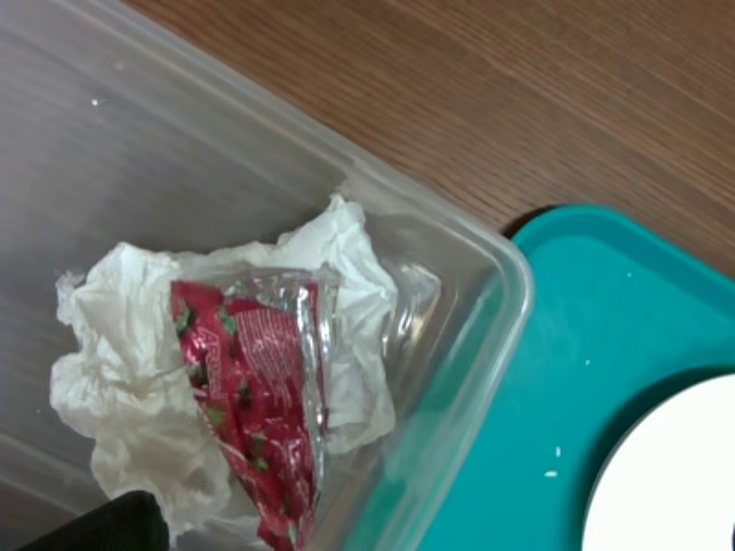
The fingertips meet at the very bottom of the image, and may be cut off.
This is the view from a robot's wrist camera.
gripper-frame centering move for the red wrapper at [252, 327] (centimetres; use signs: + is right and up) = [-7.9, -3.7]
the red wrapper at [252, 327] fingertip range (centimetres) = 16.4
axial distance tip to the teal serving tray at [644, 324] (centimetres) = 22.3
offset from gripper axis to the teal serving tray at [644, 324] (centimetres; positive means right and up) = [10.6, -7.7]
